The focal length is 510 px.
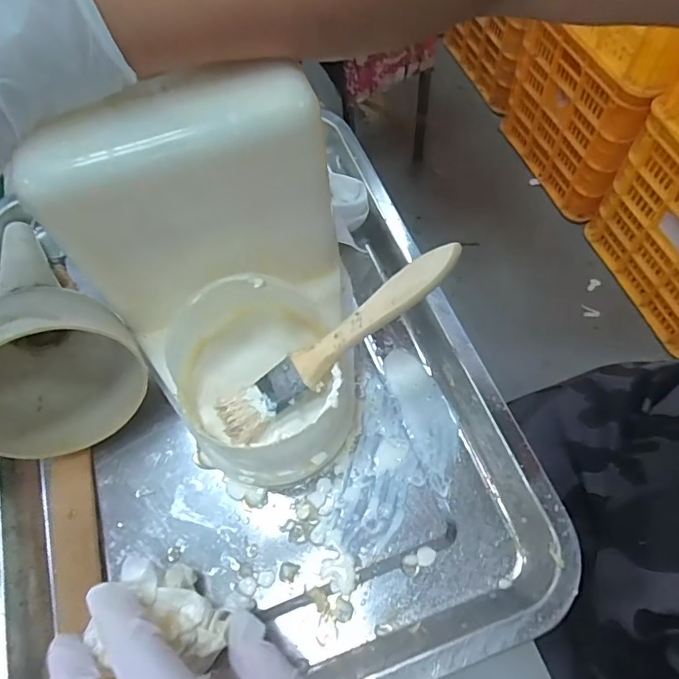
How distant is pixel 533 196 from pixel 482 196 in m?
0.13

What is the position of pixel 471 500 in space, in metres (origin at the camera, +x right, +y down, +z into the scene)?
(0.074, 0.090, 0.284)

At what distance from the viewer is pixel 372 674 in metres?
0.24

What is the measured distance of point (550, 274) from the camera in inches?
48.43

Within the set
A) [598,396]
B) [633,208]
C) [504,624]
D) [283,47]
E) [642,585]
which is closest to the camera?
[283,47]

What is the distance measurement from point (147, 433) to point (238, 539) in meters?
0.09

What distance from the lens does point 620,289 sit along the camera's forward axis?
1197 millimetres

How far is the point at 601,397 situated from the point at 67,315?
386 millimetres

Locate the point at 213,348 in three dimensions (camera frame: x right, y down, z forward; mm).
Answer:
(-70, 5, 284)

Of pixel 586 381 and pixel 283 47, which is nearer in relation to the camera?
pixel 283 47

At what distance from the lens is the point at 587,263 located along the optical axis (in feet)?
4.00

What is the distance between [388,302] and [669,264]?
1043 millimetres

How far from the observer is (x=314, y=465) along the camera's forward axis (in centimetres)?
28.5

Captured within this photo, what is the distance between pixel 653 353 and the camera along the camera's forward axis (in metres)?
1.12

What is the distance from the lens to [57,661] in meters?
0.22

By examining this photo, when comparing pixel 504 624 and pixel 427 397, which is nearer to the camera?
pixel 504 624

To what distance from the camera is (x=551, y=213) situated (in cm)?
130.4

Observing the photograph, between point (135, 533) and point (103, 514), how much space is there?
0.076 ft

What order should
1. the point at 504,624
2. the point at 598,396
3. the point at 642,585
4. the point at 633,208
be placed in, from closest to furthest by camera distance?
1. the point at 504,624
2. the point at 642,585
3. the point at 598,396
4. the point at 633,208

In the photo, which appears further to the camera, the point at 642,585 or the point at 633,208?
the point at 633,208

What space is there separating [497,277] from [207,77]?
3.670 ft

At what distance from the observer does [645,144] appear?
0.98m

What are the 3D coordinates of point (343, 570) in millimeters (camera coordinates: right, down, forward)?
(2, 123, 270)
